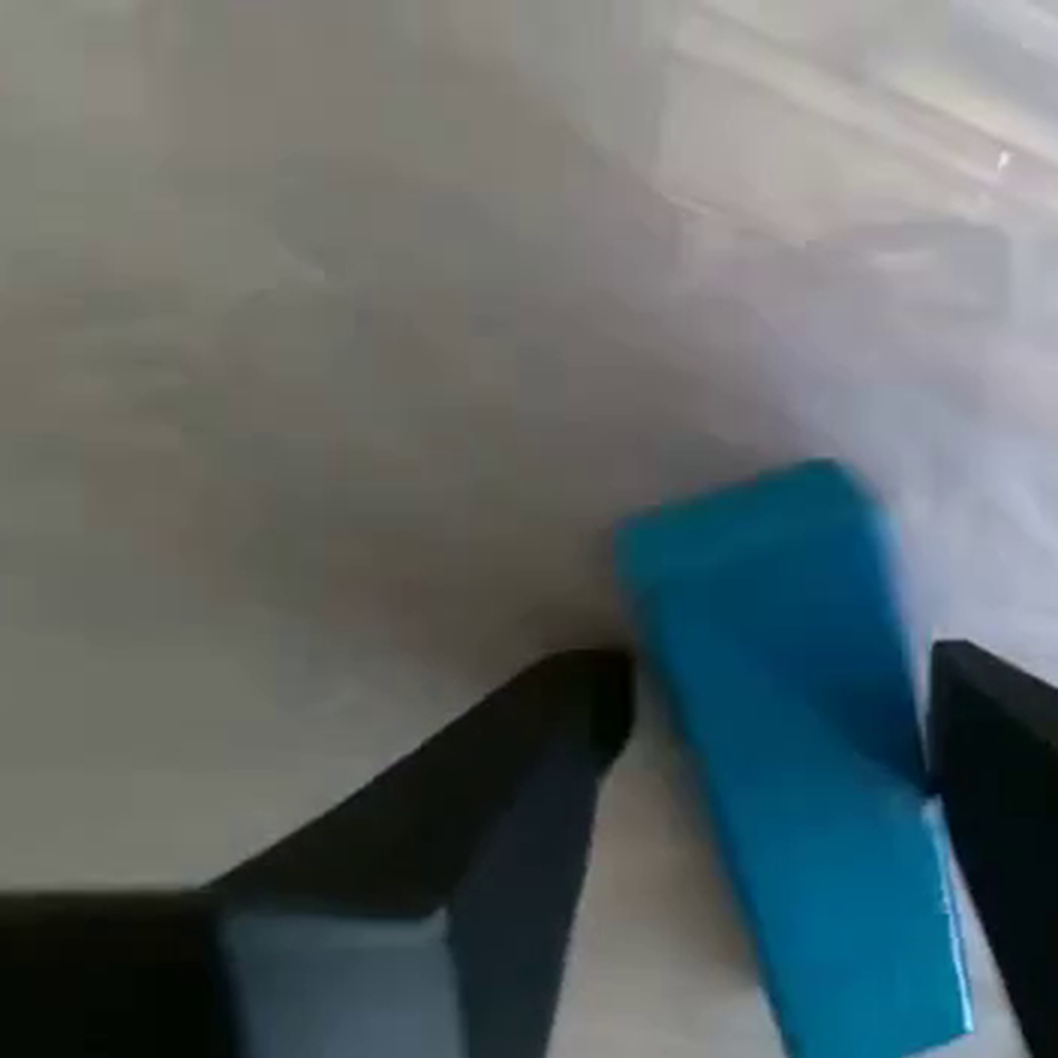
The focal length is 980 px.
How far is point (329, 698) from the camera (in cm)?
10.0
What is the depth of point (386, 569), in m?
0.096
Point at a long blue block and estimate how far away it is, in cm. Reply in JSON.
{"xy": [752, 560], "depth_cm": 8.9}
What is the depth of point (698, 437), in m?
0.095
